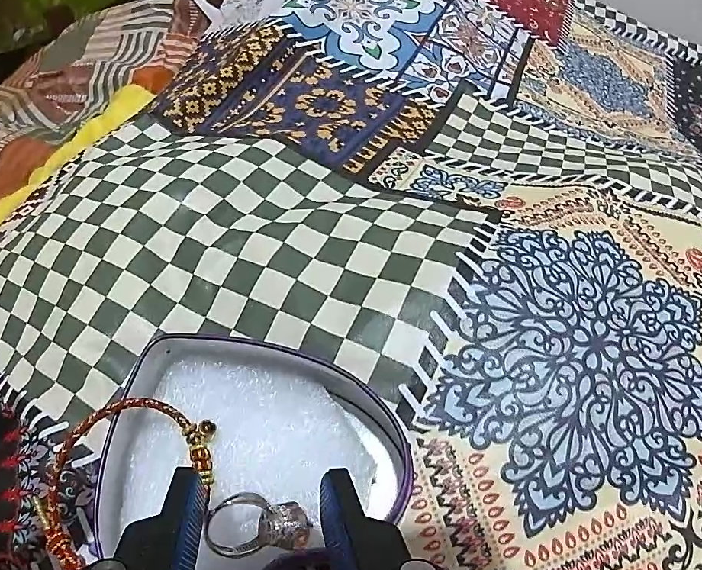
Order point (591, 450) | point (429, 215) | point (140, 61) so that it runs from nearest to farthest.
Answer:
1. point (591, 450)
2. point (429, 215)
3. point (140, 61)

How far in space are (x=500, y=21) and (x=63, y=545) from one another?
0.516 m

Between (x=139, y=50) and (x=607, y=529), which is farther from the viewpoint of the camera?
(x=139, y=50)

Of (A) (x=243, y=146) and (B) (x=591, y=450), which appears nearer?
(B) (x=591, y=450)

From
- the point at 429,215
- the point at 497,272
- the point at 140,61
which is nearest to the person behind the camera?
the point at 497,272

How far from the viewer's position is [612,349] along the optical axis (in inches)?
6.47

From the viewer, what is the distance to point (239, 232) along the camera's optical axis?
0.687 ft

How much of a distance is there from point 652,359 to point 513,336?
6.2 centimetres

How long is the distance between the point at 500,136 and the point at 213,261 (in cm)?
22.8

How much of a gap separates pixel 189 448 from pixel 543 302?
0.469 feet

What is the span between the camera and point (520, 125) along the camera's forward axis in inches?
13.04

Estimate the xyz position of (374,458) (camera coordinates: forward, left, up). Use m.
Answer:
(0.137, -0.008, -0.052)

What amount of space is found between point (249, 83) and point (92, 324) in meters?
0.211

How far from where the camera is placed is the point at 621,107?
387mm

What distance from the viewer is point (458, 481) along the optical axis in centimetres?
14.9

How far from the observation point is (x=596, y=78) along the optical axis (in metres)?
0.414

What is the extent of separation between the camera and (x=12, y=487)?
141mm

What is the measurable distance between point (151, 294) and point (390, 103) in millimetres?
225

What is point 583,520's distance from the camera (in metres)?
0.129

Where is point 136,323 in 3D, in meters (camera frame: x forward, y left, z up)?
(0.183, 0.089, -0.015)

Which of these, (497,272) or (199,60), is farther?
(199,60)

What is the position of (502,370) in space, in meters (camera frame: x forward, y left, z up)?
(0.167, -0.057, -0.029)

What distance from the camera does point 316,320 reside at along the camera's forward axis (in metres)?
0.183
